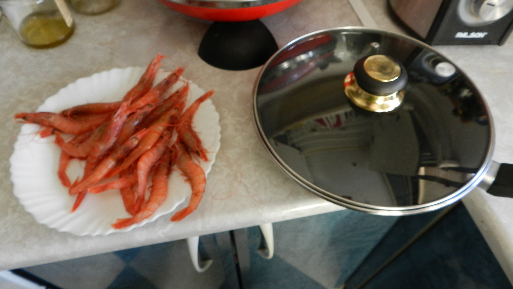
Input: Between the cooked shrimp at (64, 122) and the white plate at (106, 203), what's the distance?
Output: 12.4 centimetres
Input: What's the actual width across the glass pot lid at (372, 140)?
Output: 26.0 centimetres
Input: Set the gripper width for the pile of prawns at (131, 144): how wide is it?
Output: 23.3 centimetres
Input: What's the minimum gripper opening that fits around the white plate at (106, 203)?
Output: 24.5 centimetres
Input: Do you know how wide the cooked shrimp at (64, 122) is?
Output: 1.9 centimetres
